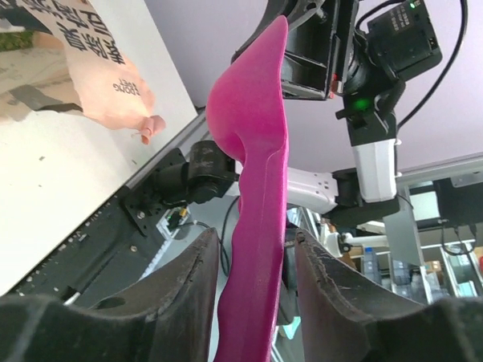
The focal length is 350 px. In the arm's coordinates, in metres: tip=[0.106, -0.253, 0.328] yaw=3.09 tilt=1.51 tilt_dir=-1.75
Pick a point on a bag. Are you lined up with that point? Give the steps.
Bag: at (18, 56)
Going straight down, the gripper lands: left of the image
Error right in the image ~ -0.029 m (as if seen from straight overhead; perspective puts the point's pixel right of the landing spot)
Error up in the image ~ 0.228 m
Image right, in the arm's axes = (cos(yaw), sin(yaw)) = (cos(3.09), sin(3.09)) = (-0.999, 0.052)
Image up, in the arm's axes = (-sin(yaw), cos(yaw)) = (-0.052, -0.999)
Move = error right * image right + error up * image up = -0.029 * (-0.999, 0.052) + 0.228 * (-0.052, -0.999) = (0.017, -0.229) m
Target = tip + move = (0.106, -0.253) + (0.017, -0.229) = (0.123, -0.482) m
Distance to move = sqrt(0.017**2 + (-0.229)**2) = 0.230 m
Lined up (within 0.02 m)? 0.230 >= 0.02, so no
